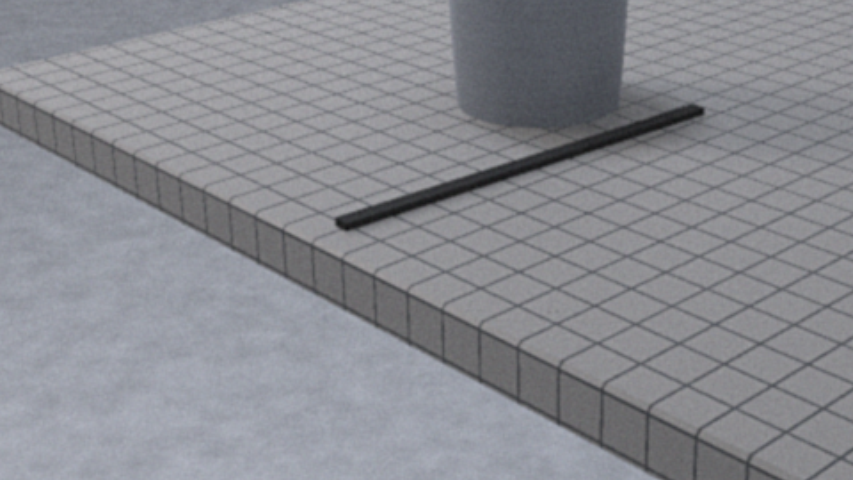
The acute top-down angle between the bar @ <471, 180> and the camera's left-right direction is 37°.
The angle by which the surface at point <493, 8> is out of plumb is 2°.
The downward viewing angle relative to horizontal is 25°.
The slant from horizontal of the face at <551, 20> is 88°.
